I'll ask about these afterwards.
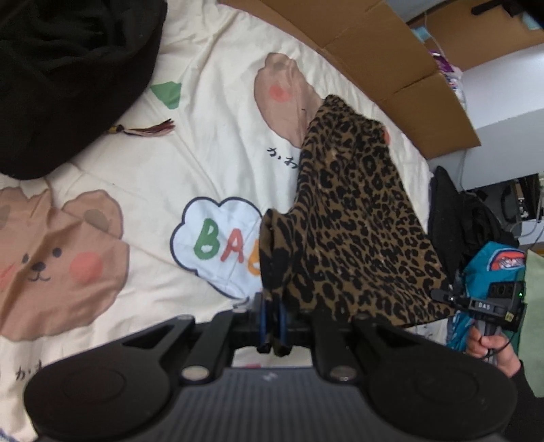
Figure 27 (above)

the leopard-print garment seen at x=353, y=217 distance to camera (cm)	36.1
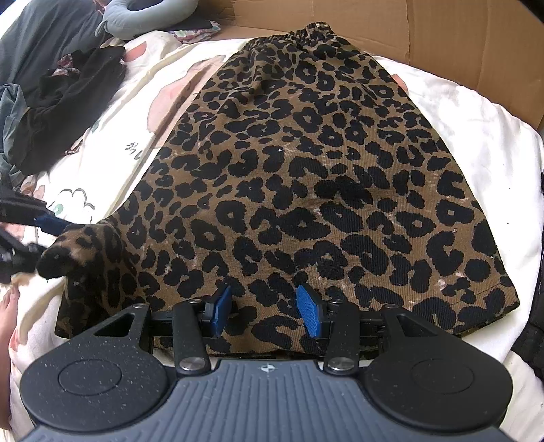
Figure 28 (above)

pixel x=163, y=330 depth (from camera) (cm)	8.2
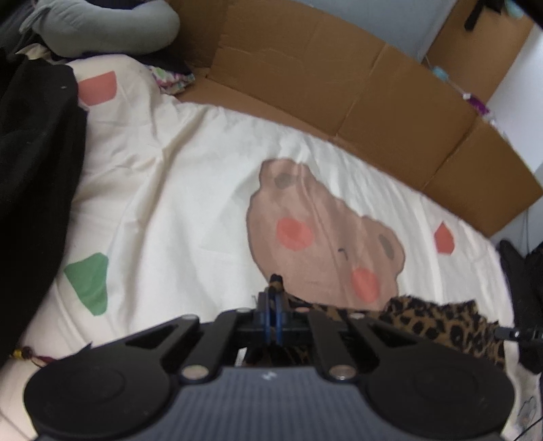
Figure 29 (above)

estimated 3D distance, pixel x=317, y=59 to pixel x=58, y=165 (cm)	40.8
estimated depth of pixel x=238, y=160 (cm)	25.7
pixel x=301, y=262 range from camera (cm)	21.2
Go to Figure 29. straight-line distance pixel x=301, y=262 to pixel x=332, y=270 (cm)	3.0
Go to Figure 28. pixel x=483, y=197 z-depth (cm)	15.6
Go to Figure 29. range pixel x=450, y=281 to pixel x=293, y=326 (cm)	30.9
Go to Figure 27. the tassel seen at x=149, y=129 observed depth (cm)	24.7
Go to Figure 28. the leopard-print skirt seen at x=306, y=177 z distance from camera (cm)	17.4
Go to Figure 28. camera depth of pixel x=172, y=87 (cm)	32.8
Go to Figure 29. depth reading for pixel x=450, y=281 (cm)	28.0
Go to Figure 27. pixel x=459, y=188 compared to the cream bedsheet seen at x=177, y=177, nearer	cream bedsheet seen at x=177, y=177
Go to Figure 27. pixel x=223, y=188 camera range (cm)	29.4
